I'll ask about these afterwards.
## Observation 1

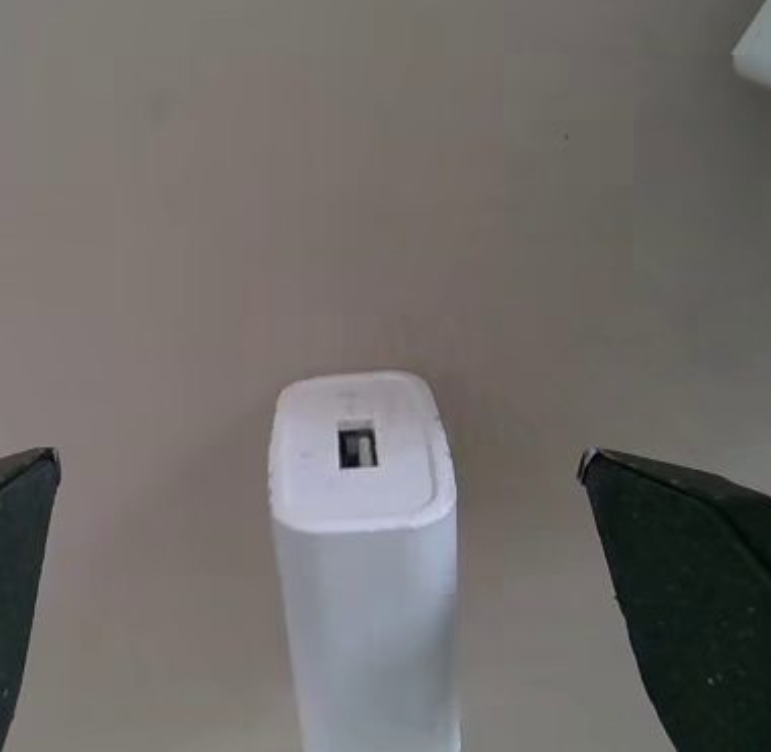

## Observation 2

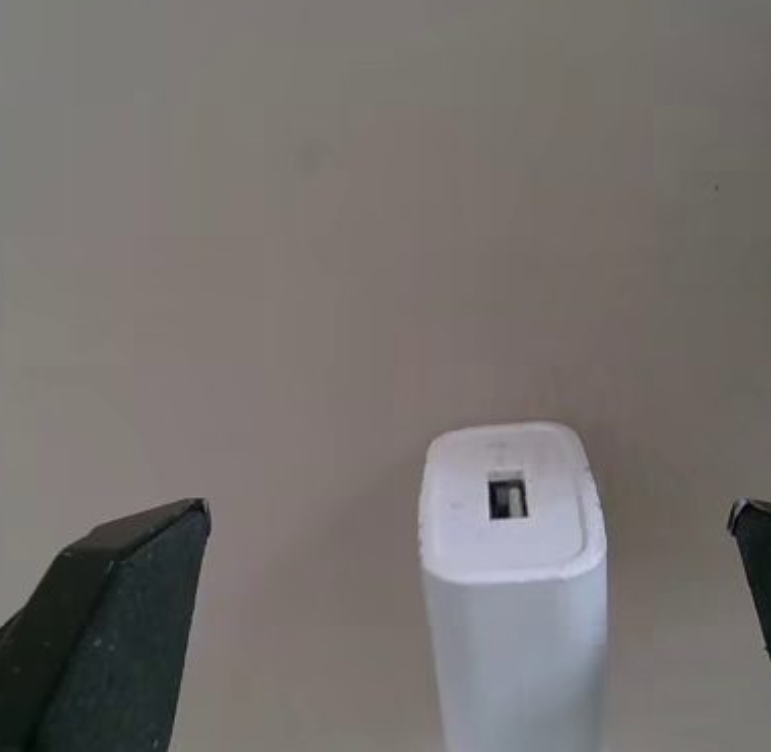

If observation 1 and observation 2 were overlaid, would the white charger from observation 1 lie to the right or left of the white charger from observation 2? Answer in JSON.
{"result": "left"}
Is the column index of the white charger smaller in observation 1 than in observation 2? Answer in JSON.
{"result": "yes"}
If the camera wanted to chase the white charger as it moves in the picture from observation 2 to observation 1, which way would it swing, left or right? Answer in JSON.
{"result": "left"}
